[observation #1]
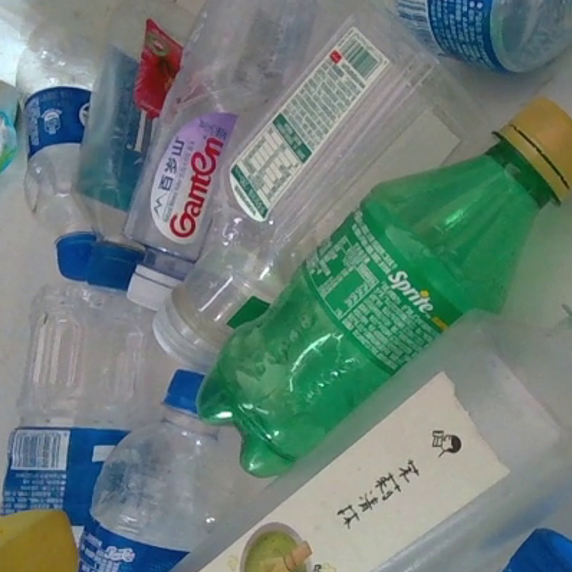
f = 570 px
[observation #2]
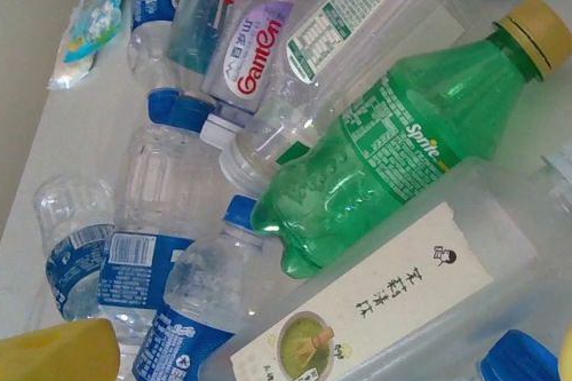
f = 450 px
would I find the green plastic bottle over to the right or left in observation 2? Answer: Right.
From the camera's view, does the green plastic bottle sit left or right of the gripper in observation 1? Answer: Right.
